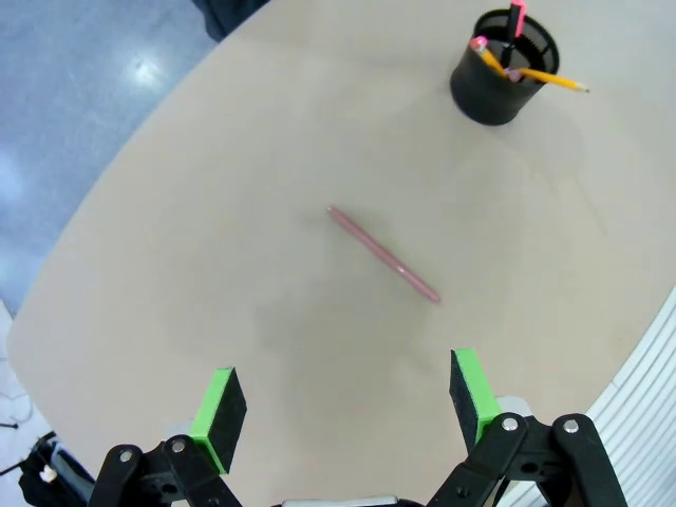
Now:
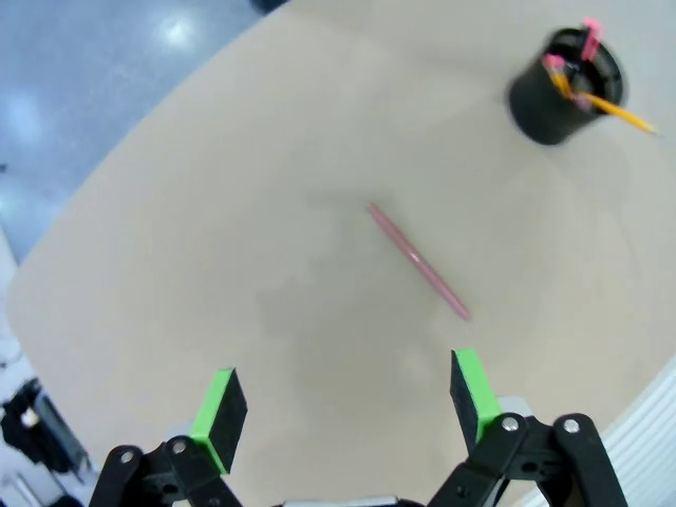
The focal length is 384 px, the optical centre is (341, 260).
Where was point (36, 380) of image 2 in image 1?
[51, 435]
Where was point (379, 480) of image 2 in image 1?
[382, 474]
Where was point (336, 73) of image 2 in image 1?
[285, 90]
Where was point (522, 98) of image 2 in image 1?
[462, 85]
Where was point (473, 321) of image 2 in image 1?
[448, 306]
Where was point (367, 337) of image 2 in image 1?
[347, 335]
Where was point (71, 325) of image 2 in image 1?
[69, 363]
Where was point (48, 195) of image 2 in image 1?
[36, 248]
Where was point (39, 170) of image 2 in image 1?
[25, 224]
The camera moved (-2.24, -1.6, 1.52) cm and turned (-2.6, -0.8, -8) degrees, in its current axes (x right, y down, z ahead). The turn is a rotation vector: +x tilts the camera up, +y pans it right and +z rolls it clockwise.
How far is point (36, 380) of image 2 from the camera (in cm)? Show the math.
In image 1: (51, 435)
Lens distortion: too large to triangulate
Estimated depth: about 135.3 cm
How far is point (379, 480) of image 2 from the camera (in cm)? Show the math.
In image 1: (382, 474)
Lens distortion: too large to triangulate
Estimated depth: about 36.1 cm
